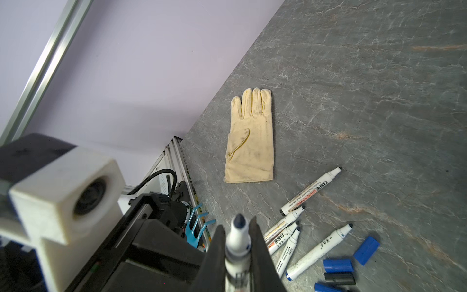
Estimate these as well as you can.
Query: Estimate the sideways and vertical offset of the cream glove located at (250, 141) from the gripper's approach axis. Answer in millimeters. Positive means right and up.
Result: [+39, -95]
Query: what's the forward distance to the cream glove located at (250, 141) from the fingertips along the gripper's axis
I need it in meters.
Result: 0.295
